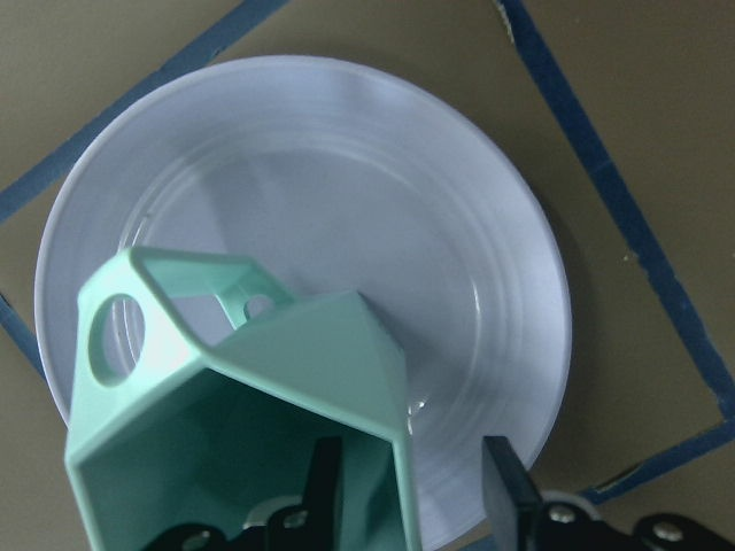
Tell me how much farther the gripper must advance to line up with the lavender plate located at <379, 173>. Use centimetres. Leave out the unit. 5.0
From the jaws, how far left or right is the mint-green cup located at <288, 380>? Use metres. left by 0.029
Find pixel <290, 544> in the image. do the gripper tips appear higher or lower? Higher.
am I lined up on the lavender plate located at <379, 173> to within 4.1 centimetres No.
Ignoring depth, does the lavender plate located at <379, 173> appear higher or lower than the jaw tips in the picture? Higher.
